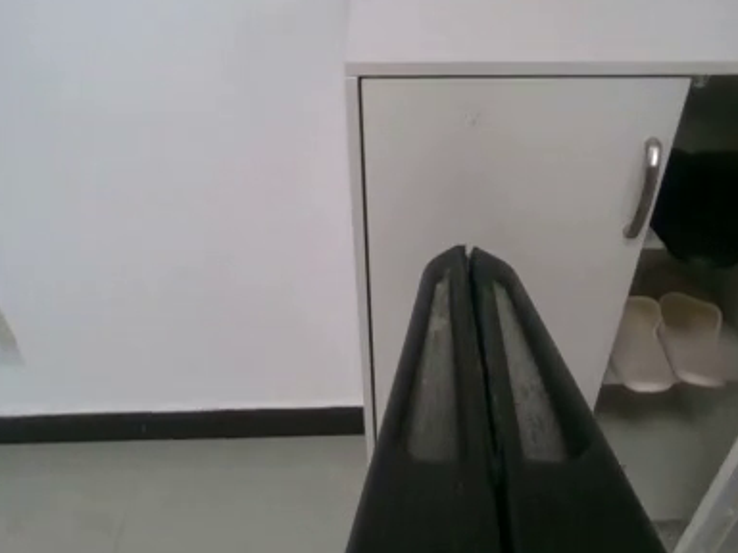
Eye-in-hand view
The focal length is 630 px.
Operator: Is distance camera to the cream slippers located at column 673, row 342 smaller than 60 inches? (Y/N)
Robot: Y
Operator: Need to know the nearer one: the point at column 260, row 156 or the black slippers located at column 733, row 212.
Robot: the black slippers located at column 733, row 212
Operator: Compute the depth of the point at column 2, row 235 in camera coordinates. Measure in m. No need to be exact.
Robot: 0.80 meters
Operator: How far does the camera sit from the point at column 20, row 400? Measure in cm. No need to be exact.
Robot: 99 centimeters
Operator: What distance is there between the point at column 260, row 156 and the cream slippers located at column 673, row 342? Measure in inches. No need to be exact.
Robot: 21 inches
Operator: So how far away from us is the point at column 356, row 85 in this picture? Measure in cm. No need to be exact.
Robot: 39 centimeters
